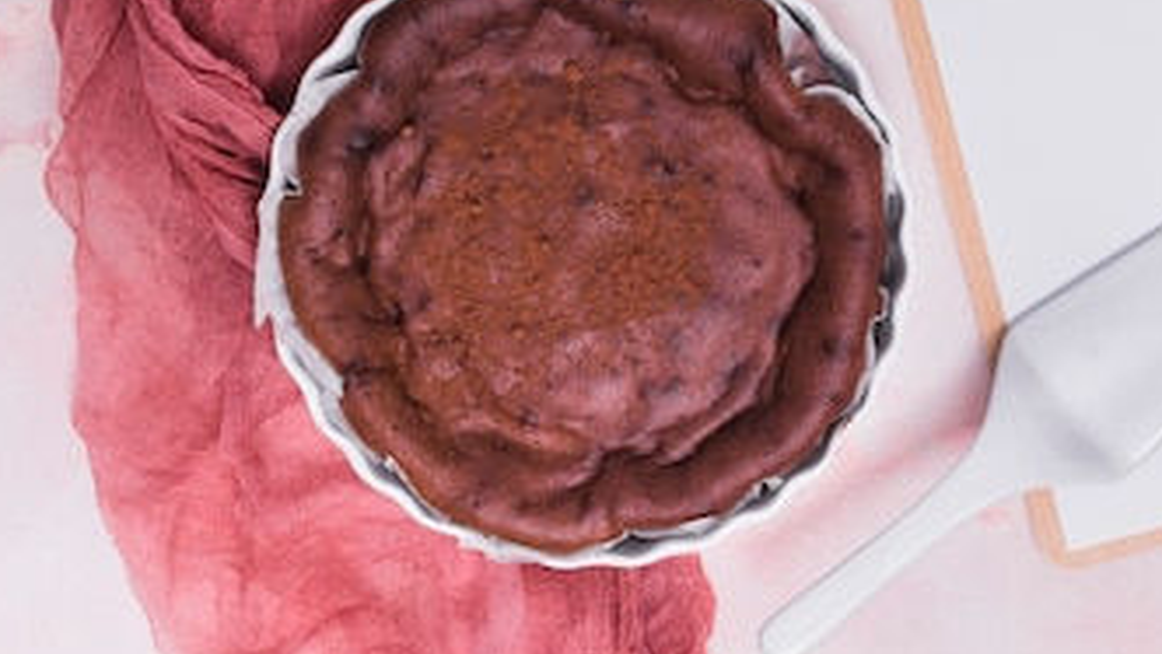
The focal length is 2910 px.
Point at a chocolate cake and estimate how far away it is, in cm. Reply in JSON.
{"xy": [586, 246], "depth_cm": 80.7}
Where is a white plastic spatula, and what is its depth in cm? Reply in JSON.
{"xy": [1146, 340], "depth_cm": 85.8}
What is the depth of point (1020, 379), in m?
0.867
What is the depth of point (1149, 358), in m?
0.858
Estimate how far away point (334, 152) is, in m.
0.811
